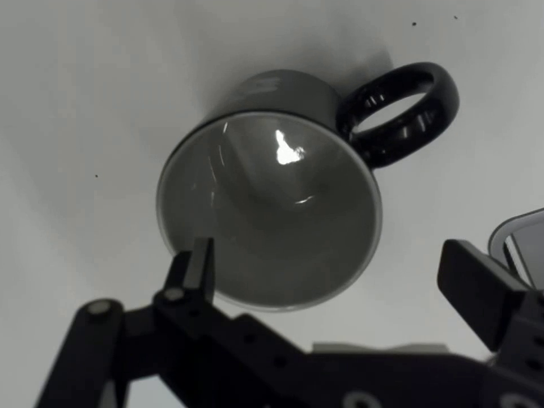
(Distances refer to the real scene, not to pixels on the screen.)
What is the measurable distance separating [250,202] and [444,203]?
11.2 centimetres

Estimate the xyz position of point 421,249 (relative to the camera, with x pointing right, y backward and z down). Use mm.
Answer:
(92, -261, 28)

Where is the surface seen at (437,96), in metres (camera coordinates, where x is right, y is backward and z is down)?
(0.054, -0.140, -0.035)

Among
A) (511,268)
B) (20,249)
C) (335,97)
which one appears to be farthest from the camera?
(20,249)

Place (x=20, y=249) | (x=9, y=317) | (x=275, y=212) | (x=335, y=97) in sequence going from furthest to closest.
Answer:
1. (x=9, y=317)
2. (x=20, y=249)
3. (x=275, y=212)
4. (x=335, y=97)

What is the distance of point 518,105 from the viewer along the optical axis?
220mm

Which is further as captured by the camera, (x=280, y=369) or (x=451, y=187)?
(x=451, y=187)

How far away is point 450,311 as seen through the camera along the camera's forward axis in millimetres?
279

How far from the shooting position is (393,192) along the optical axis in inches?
9.75

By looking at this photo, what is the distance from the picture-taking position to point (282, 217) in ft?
0.77

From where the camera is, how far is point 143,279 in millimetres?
294

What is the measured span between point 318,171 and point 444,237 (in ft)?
0.29

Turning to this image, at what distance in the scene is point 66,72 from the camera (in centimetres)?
23.4

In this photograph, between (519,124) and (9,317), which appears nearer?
(519,124)

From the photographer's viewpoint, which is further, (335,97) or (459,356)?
(335,97)

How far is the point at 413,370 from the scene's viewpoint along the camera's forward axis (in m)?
0.09

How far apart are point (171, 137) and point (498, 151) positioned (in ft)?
0.60

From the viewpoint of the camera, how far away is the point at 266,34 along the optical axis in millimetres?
216

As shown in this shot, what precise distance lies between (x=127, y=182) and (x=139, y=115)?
0.04m

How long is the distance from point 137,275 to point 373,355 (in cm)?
23.0

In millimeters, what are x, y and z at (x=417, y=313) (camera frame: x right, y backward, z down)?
(96, -282, 73)

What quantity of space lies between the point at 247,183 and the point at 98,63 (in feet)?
0.35

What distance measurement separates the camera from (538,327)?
100 mm
